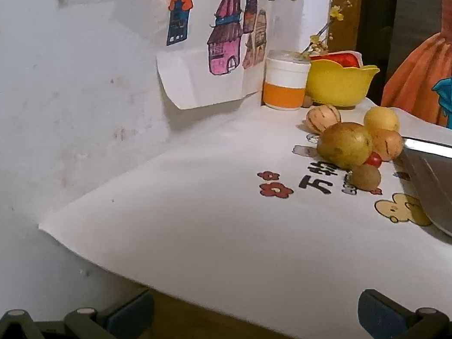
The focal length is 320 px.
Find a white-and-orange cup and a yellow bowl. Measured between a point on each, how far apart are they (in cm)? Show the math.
White-and-orange cup: at (287, 69), depth ~ 52.2 cm
Yellow bowl: at (343, 87), depth ~ 58.3 cm
Offset across the image ~ 11.6 cm
Depth offset = 58.3 - 52.2 = 6.1 cm
Distance = sqrt(offset across the image**2 + depth offset**2) = sqrt(11.6**2 + 6.1**2) = 13.1 cm
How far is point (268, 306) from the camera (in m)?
0.166
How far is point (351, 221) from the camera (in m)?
0.251
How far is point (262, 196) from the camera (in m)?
0.273
